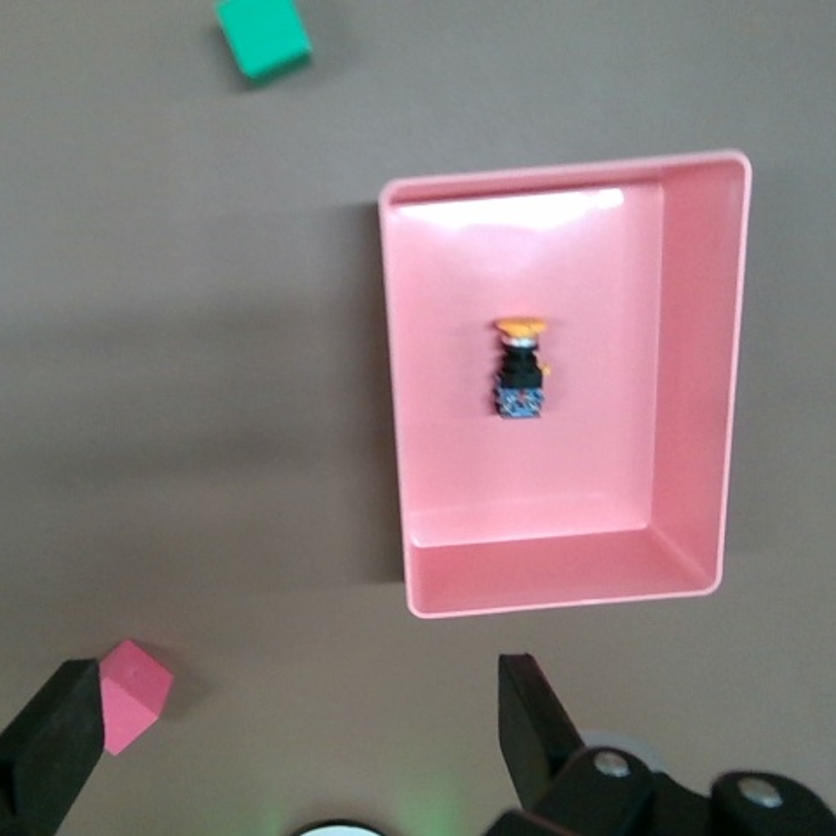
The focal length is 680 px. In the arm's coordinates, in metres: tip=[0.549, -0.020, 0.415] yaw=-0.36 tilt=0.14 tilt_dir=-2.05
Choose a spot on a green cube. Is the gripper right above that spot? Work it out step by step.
Green cube: at (265, 33)
Where the gripper would land: (335, 366)
Error right in the picture ~ -0.043 m
Error up in the picture ~ 0.239 m
Picture right, in the arm's axes = (cos(yaw), sin(yaw)) = (cos(-0.36), sin(-0.36)) = (0.936, -0.352)
Picture up, in the arm's axes = (-sin(yaw), cos(yaw)) = (0.352, 0.936)
Move = error right * picture right + error up * picture up = -0.043 * (0.936, -0.352) + 0.239 * (0.352, 0.936) = (0.044, 0.239) m
Goal = tip + move = (0.549, -0.020) + (0.044, 0.239) = (0.593, 0.219) m
Distance to move = sqrt(0.044**2 + 0.239**2) = 0.243 m
Lined up (within 0.02 m)? 0.243 >= 0.02, so no
